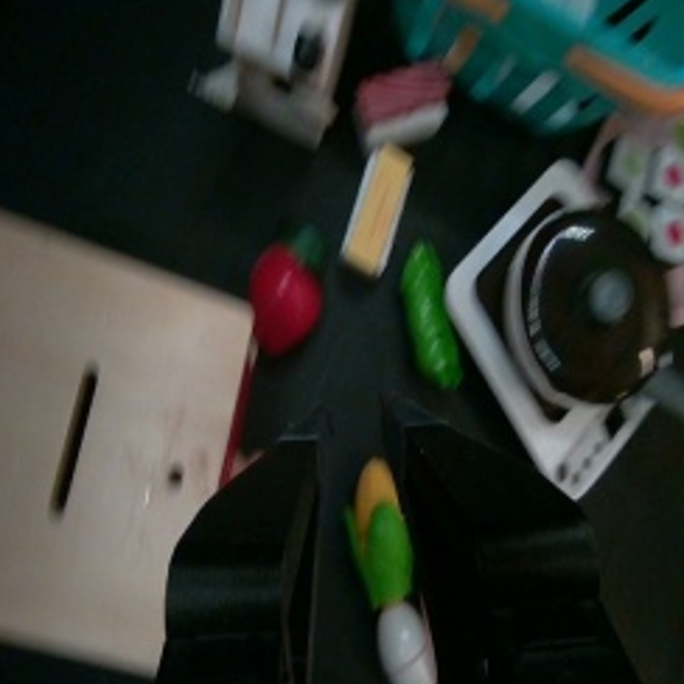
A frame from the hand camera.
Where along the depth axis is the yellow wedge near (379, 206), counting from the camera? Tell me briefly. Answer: The yellow wedge near (379, 206) is at a depth of 33.4 cm.
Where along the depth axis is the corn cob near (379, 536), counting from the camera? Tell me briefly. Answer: The corn cob near (379, 536) is at a depth of 29.3 cm.
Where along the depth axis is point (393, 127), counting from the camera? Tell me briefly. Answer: Point (393, 127) is at a depth of 34.6 cm.
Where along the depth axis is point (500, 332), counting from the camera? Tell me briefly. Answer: Point (500, 332) is at a depth of 33.4 cm.
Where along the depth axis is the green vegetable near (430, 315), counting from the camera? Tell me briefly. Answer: The green vegetable near (430, 315) is at a depth of 33.3 cm.
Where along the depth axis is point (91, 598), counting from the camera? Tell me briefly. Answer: Point (91, 598) is at a depth of 20.2 cm.
